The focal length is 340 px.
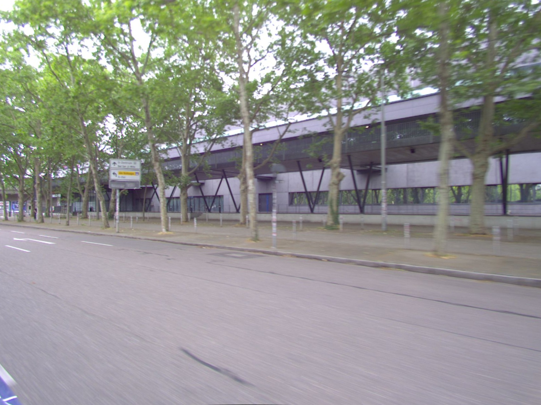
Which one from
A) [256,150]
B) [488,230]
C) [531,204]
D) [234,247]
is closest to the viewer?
[234,247]

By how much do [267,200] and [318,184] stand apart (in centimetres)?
840

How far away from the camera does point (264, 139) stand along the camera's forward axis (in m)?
44.5

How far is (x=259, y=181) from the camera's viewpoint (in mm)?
47989

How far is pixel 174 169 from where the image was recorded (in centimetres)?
4059

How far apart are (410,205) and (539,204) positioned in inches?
391

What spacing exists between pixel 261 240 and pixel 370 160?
18690 mm

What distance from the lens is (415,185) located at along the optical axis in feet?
116

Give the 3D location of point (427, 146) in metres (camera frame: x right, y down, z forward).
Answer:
(10.87, -3.81, 24.14)

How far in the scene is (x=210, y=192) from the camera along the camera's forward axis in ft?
179

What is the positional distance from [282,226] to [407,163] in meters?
13.6

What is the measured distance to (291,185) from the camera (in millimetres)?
44707

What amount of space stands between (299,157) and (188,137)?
10.3 m

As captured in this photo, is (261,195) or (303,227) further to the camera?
(261,195)

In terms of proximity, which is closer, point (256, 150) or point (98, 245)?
point (98, 245)

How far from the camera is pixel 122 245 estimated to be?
14712 mm

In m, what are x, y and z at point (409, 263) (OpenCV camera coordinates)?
(3.81, 1.63, 9.51)

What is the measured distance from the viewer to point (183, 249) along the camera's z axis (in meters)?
13.3

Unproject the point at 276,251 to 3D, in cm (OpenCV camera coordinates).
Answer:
(19, 174, 1231)

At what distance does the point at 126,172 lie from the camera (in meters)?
21.5

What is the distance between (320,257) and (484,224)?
9.38 metres

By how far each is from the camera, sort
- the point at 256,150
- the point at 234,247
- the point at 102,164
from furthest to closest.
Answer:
the point at 102,164 > the point at 256,150 > the point at 234,247

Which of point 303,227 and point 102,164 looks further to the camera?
point 102,164
